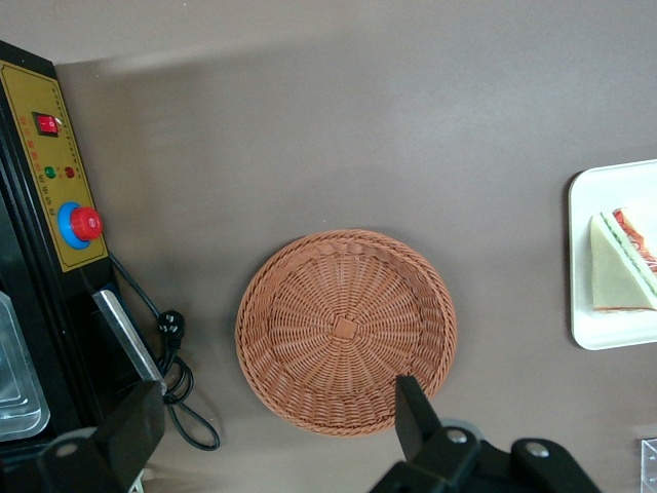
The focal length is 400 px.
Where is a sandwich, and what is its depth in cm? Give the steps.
Position in the image: (623, 276)
Endpoints: (623, 209), (623, 310)
Size in pixels = 310 - 209 = 101 px
True size: about 14.0 cm
Depth = focal length * true size / size in pixels = 400 * 14.0 / 101 = 55.4 cm
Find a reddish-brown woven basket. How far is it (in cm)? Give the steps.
Position in the image: (347, 310)
Endpoints: (258, 395), (432, 266)
Size in pixels = sqrt((432 - 258)^2 + (395 - 266)^2) = 217 px
True size: about 28.9 cm
Depth = focal length * true size / size in pixels = 400 * 28.9 / 217 = 53.3 cm
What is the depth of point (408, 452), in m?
0.127
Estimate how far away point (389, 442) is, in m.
0.618
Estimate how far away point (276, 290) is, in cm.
55.3
